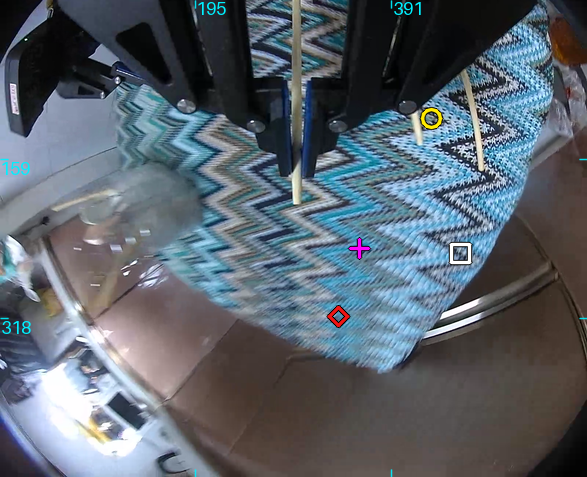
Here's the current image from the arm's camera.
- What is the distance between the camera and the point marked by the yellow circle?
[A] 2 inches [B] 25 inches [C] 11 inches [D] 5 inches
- D
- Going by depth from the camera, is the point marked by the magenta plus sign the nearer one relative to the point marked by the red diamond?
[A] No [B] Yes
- B
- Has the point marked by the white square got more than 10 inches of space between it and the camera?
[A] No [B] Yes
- A
